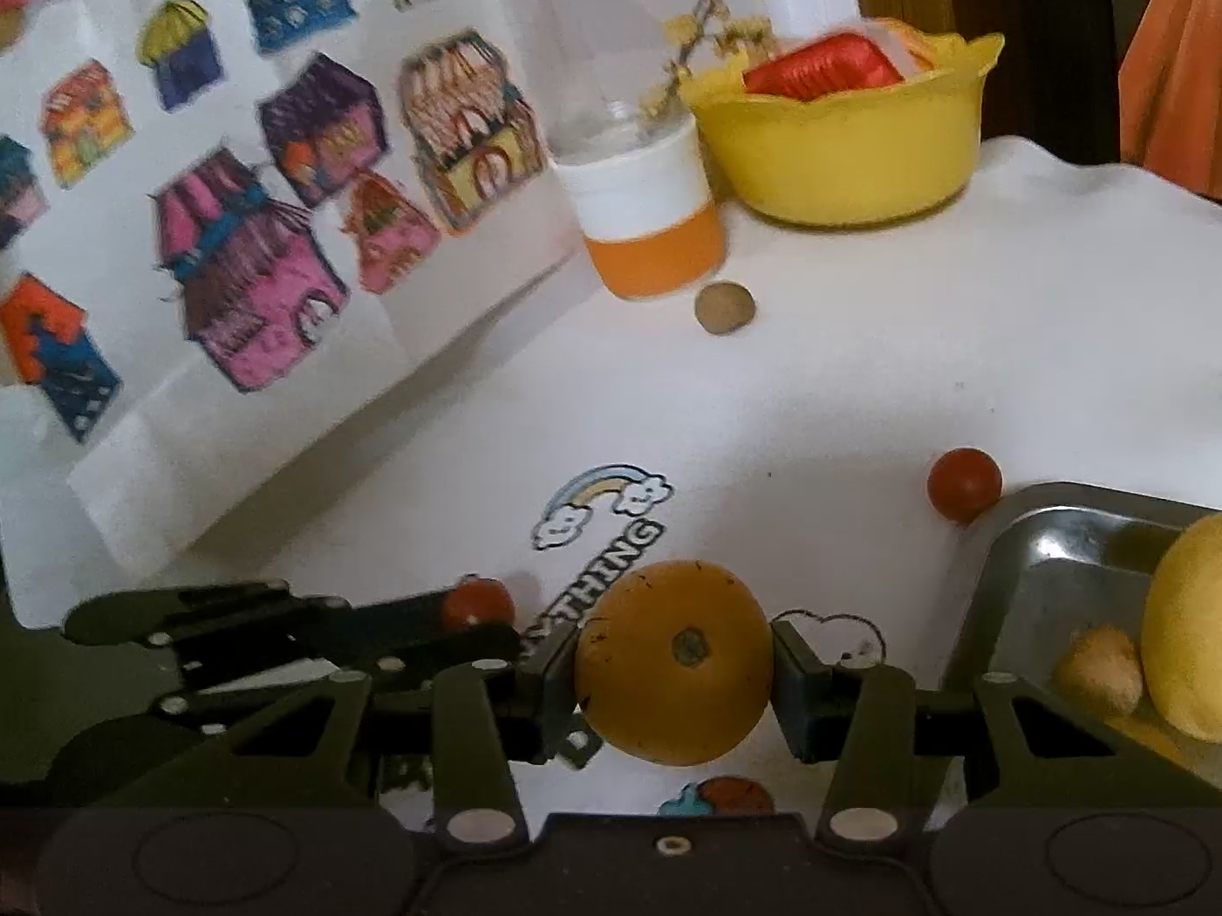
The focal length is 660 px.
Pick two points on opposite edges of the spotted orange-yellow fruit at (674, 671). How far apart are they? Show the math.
True size ~ 4.1 cm
Edges: (674, 562), (674, 765)
Size in the image = 765 - 562 = 203 px
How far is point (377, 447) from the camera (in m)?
0.324
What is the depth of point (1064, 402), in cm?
22.8
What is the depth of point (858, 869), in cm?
4.9
